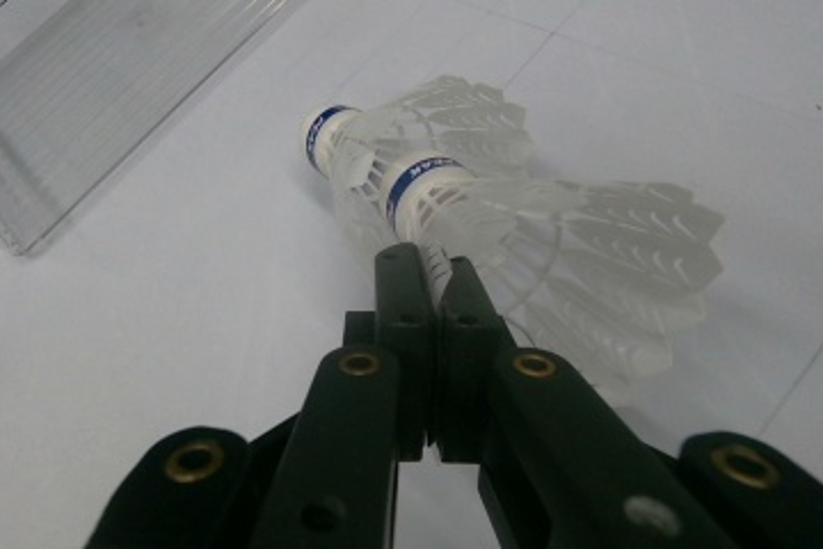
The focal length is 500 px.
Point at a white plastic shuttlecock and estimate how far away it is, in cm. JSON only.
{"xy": [469, 202], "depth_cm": 11.6}
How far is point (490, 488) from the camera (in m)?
0.07
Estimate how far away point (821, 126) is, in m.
0.15
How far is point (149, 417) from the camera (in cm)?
16.9
